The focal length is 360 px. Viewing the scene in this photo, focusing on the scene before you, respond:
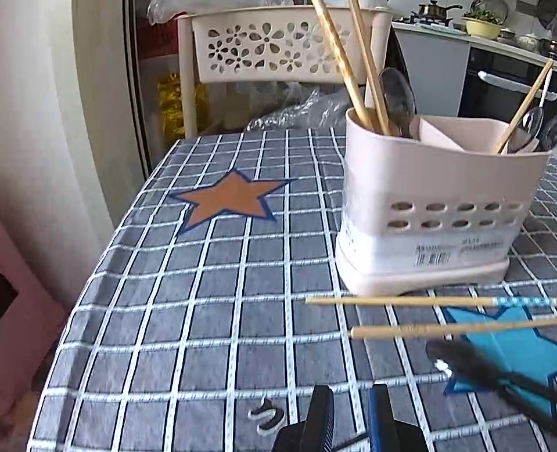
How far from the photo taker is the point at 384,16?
510 millimetres

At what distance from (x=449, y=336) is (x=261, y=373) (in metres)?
0.137

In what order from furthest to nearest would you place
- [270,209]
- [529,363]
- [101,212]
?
1. [101,212]
2. [270,209]
3. [529,363]

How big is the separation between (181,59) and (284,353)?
0.613 m

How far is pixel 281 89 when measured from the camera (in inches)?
32.08

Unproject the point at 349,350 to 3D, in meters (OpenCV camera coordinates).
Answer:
(0.046, 0.083, 0.226)

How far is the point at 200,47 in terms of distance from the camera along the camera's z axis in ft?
2.022

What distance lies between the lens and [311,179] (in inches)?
17.63

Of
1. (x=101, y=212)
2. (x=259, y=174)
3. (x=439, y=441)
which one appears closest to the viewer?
(x=439, y=441)

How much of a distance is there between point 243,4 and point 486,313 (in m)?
0.616

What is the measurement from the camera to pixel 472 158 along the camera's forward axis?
0.657 ft

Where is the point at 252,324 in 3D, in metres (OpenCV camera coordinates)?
(-0.020, 0.070, 0.253)

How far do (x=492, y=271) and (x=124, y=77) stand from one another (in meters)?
0.699

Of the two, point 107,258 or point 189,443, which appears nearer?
point 189,443

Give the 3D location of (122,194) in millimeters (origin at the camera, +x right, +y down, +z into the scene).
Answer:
(-329, -79, 709)

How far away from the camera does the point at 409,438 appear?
77 millimetres

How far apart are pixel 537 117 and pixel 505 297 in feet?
0.523

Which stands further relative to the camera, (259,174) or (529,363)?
(259,174)

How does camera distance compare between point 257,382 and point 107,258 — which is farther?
point 107,258

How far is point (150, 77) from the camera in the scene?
72.0cm

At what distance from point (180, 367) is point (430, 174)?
206 mm

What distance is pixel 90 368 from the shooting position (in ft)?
0.746

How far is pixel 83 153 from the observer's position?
2.019 ft
